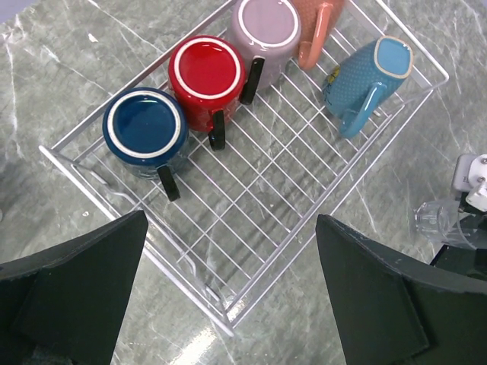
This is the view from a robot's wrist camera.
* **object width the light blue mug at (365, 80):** 7 cm
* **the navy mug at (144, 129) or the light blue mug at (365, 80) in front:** The navy mug
